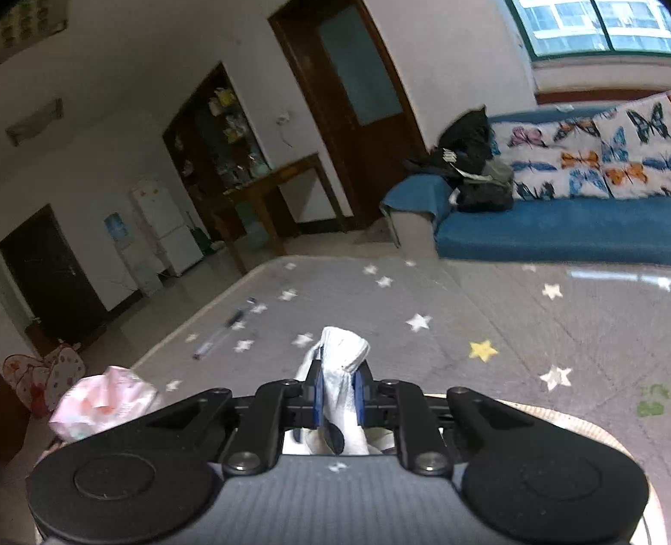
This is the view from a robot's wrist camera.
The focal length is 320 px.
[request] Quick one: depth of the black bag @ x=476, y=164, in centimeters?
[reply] 127.2 cm
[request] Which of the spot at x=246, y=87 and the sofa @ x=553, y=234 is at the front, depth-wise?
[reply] the sofa @ x=553, y=234
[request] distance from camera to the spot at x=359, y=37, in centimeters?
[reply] 193.4 cm
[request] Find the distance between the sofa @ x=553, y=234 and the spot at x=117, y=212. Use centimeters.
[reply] 475.8 cm
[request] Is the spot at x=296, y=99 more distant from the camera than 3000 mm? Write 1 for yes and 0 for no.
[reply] 0
